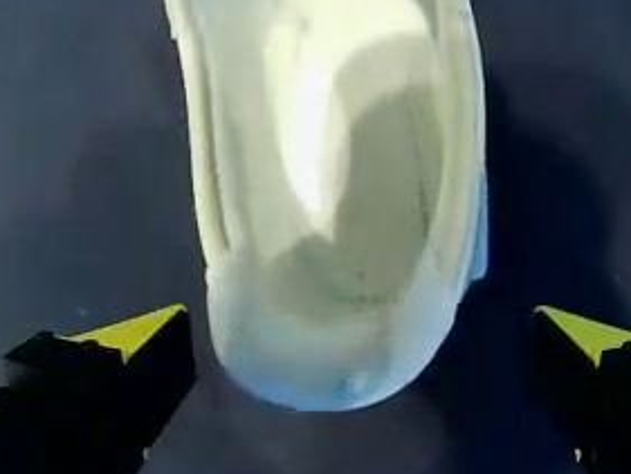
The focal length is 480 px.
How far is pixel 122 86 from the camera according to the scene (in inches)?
8.31

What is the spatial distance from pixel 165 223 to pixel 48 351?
0.140 metres

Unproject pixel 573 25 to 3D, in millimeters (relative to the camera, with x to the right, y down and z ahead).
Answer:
(108, -84, 162)

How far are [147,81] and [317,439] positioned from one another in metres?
0.185

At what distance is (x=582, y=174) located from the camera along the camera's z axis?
0.170 m

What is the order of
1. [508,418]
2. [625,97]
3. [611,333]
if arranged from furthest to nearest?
1. [508,418]
2. [625,97]
3. [611,333]

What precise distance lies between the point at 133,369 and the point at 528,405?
0.564 ft

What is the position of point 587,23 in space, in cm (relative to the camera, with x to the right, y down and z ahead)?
(11.4, -8.5, 16.0)

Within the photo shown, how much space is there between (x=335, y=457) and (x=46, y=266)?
0.585ft

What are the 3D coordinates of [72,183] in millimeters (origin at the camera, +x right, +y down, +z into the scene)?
(-126, -22, 224)

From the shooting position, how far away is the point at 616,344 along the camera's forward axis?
0.076 m

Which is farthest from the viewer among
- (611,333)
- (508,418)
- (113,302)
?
(113,302)

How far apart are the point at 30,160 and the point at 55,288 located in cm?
7.1

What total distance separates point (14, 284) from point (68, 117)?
4.20 inches

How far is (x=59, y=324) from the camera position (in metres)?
0.237

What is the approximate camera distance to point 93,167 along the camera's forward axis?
0.220m

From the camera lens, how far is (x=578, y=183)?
0.559 feet

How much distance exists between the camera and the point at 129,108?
0.694 ft

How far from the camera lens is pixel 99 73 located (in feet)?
0.701

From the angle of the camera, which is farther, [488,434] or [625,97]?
[488,434]

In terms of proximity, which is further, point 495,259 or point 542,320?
point 495,259

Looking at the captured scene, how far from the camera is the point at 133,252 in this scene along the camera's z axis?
219mm
